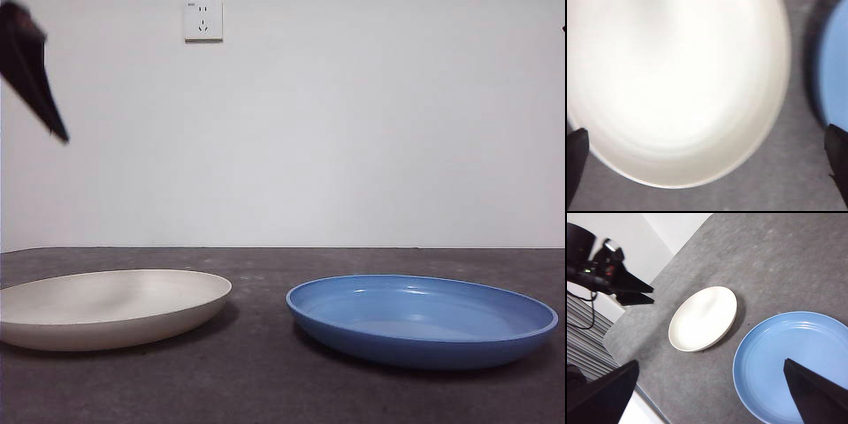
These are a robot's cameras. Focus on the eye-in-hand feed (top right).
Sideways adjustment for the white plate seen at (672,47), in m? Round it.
left 0.03 meters
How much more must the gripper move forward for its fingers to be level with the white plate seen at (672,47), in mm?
138 millimeters
